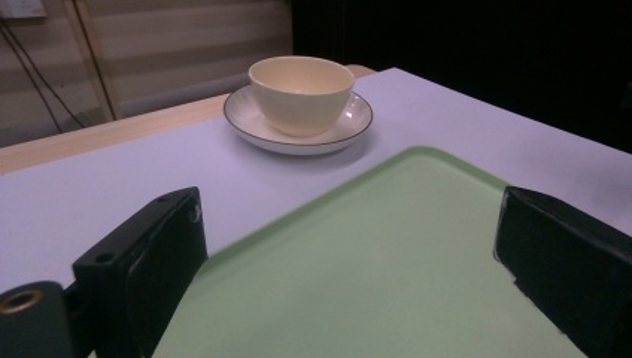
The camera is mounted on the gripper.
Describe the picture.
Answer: A cream bowl sits on a dark-rimmed saucer on a pale table, behind a light green tray, with two black gripper fingers in the foreground.
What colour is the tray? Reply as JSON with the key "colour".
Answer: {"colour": "pale green"}
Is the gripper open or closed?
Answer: The gripper is open.
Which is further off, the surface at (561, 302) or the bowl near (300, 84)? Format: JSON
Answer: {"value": "bowl near (300, 84)"}
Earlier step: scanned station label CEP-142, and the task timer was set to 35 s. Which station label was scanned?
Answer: Station label CEP-142
